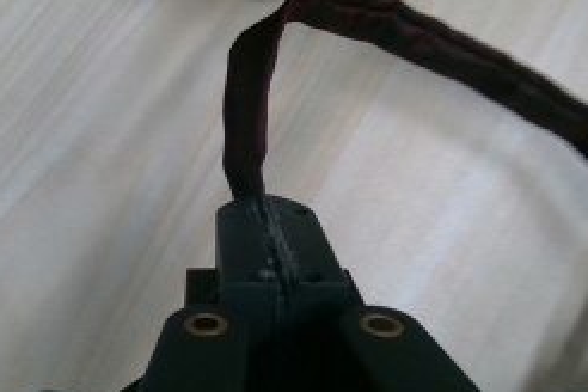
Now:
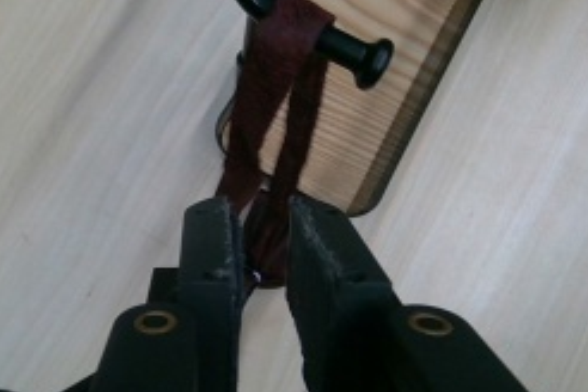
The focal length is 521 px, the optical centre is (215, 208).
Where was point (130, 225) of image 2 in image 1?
out of view
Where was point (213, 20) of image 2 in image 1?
out of view
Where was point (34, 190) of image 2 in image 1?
out of view
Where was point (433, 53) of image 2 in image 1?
out of view
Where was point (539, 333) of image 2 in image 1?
out of view
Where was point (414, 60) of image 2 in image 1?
out of view
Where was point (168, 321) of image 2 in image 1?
on the gripper
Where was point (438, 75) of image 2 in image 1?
out of view
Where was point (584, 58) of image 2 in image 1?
out of view
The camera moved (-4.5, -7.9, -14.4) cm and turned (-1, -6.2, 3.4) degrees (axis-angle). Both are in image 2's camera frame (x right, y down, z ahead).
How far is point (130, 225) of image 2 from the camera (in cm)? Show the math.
In image 1: out of view, so can't triangulate
Estimated depth: about 31.1 cm
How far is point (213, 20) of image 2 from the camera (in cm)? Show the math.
In image 1: out of view, so can't triangulate
Estimated depth: about 32.8 cm
